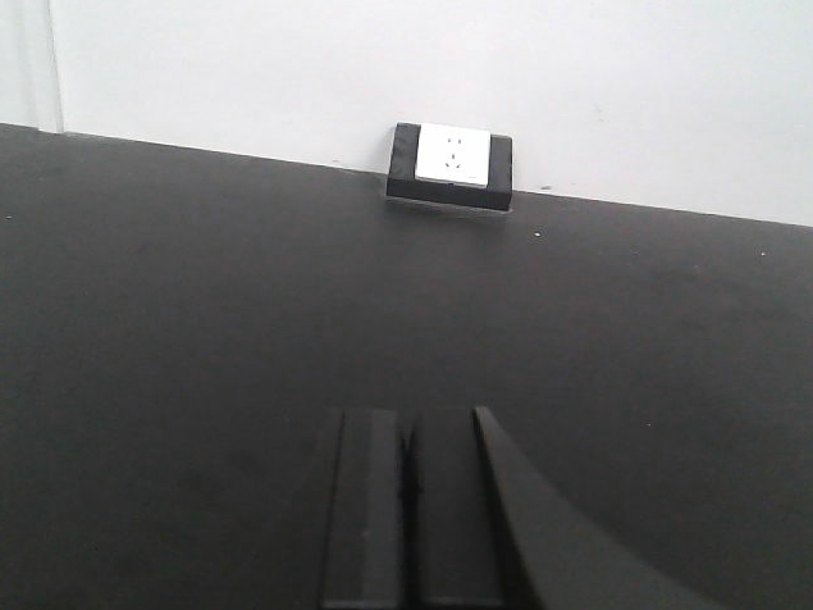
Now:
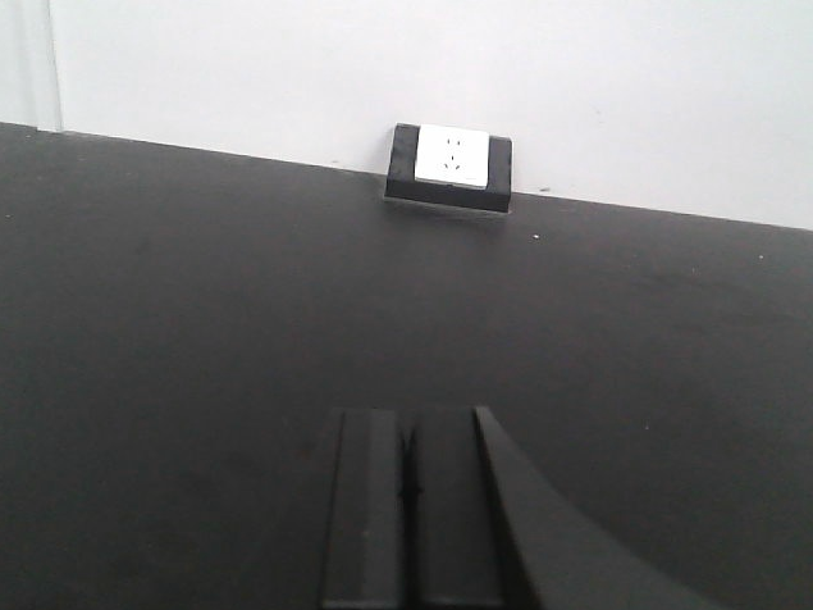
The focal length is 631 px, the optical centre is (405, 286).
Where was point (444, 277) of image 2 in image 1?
[445, 276]
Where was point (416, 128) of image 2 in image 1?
[417, 127]
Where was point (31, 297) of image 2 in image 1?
[31, 298]
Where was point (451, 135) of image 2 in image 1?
[452, 133]
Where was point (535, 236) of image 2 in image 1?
[537, 234]
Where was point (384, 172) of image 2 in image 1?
[385, 171]
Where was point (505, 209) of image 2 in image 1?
[506, 208]
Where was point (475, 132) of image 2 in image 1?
[476, 131]
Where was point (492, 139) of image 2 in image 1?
[493, 137]
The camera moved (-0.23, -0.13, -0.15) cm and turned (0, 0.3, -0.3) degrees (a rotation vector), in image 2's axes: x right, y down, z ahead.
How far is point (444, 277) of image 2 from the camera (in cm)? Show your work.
Same point in image 1: (445, 276)
Lens distortion: small
Without the rotation = (445, 276) rotated by (0, -0.3, 0.3) degrees = (442, 276)
Shift in x = 442 − 444 = -2 px, too small to triangulate
Estimated depth ≈ 58.0 cm
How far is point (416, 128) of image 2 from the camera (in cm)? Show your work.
Same point in image 1: (417, 127)
Lens distortion: small
Without the rotation = (417, 127) rotated by (0, -0.3, 0.3) degrees = (415, 127)
Shift in x = 415 − 416 = -1 px, too small to triangulate
Estimated depth ≈ 78.8 cm
